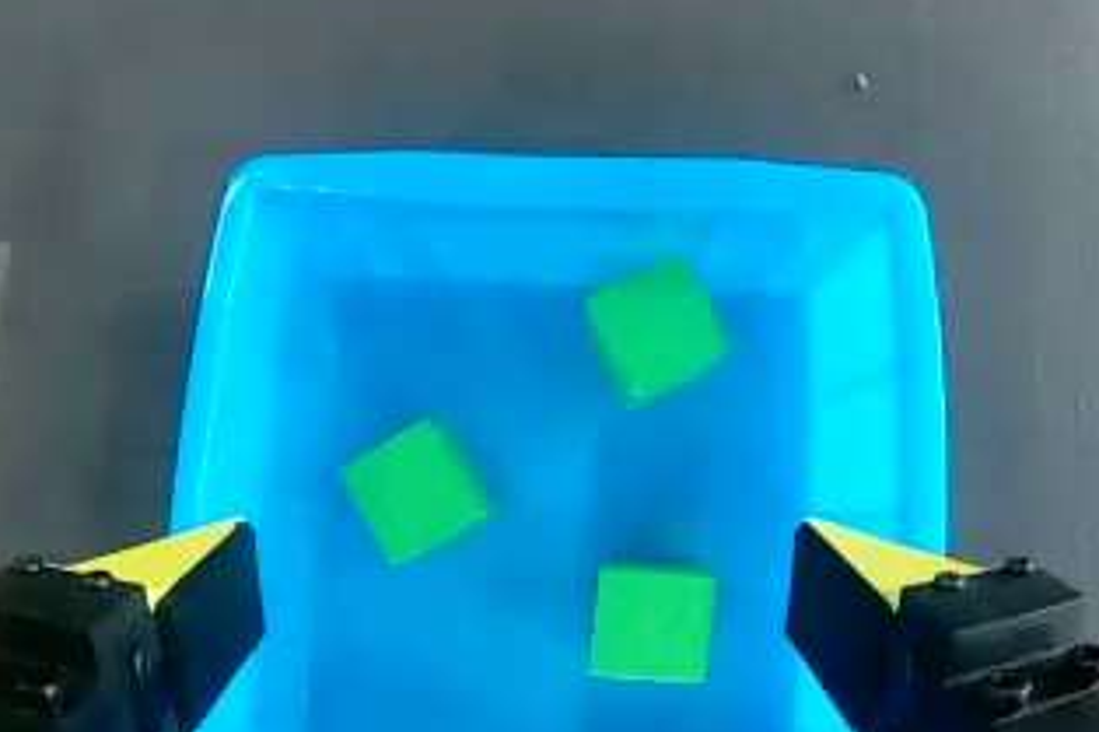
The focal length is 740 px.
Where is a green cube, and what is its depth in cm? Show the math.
Pixel: (414, 488)
Endpoints: (388, 443), (447, 542)
Size in pixels = sqrt((447 - 388)^2 + (542 - 443)^2) = 115 px
True size ≈ 3.1 cm
Distance from the camera = focal length * true size / size in pixels = 740 * 3.1 / 115 = 19.9 cm
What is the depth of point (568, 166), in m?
0.164
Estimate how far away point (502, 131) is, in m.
0.249
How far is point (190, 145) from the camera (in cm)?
25.8
